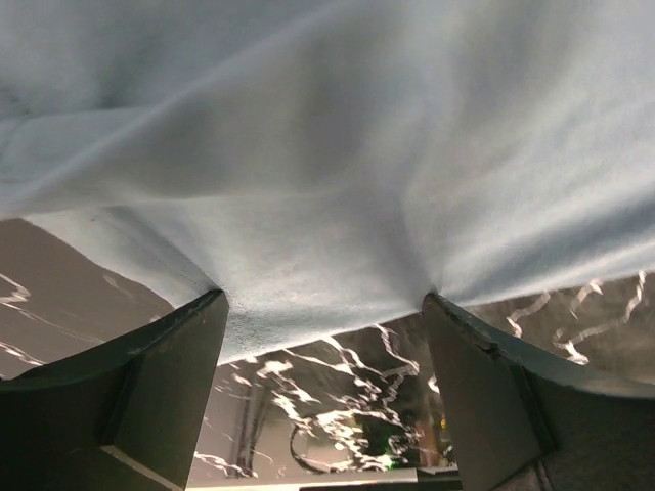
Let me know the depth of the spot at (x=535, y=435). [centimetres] About 6.8 cm.
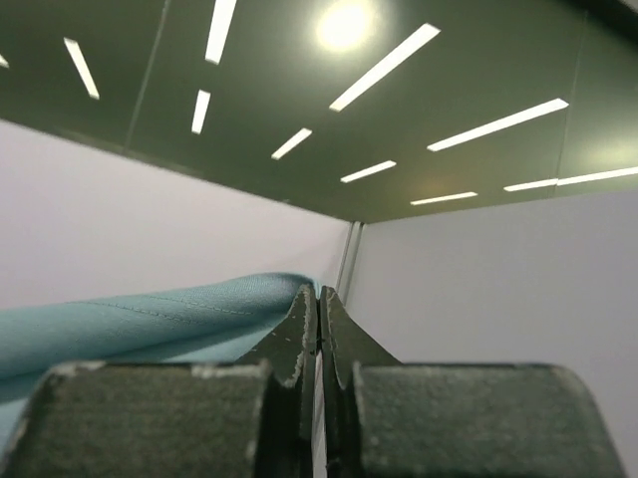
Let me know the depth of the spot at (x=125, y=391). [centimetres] About 3.3 cm.
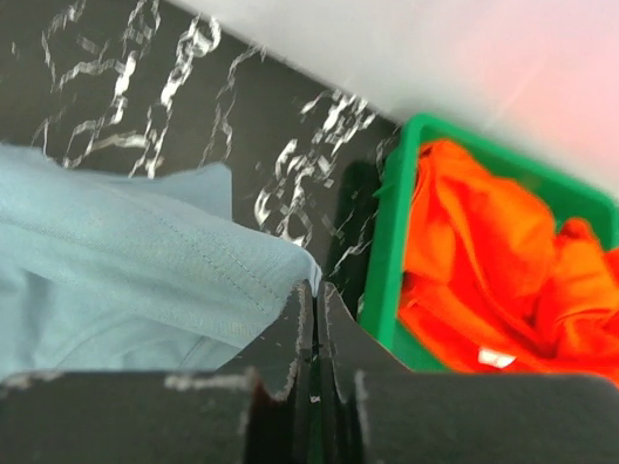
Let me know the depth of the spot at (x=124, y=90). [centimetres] About 34.8 cm.
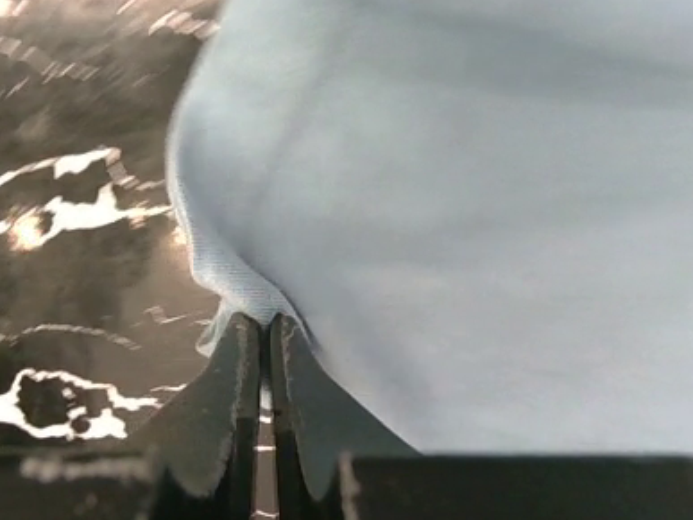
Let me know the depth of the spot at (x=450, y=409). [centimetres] About 18.5 cm.
